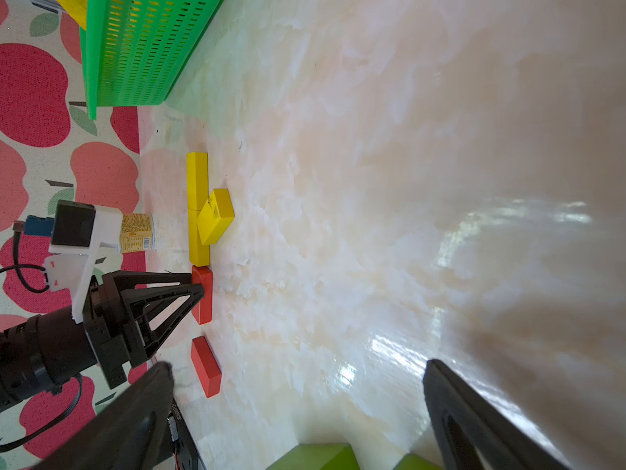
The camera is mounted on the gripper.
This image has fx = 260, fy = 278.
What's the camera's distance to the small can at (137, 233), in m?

Looks like 0.505m.

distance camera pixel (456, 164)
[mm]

Its depth is about 106mm.

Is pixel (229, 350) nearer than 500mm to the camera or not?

Yes.

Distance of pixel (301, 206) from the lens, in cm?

The camera is 17.4cm from pixel (301, 206).

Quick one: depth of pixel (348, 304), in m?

Around 0.151m.

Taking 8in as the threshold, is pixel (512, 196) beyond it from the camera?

No.

